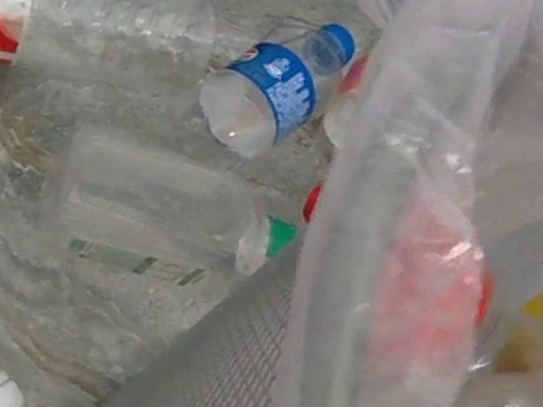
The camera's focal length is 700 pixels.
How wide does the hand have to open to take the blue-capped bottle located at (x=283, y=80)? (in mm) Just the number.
54
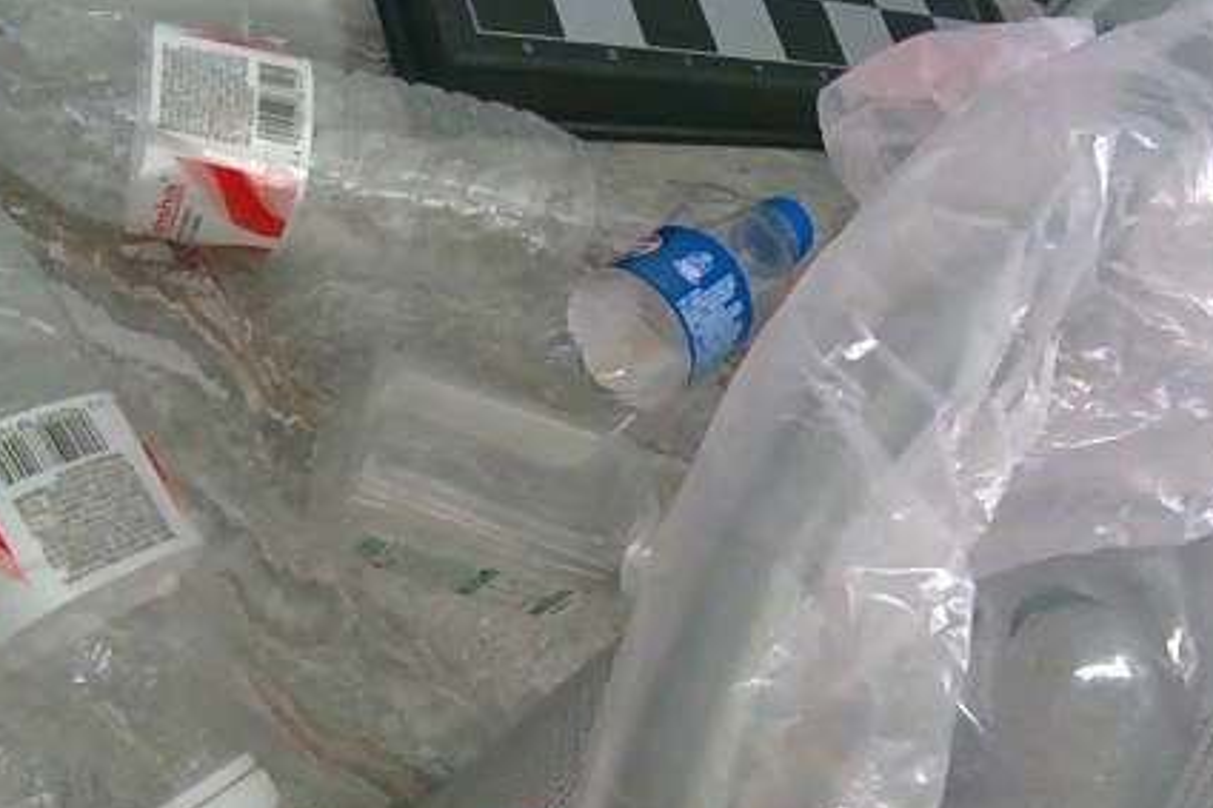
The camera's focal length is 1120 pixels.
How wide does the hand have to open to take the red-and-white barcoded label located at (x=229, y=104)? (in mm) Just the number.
50
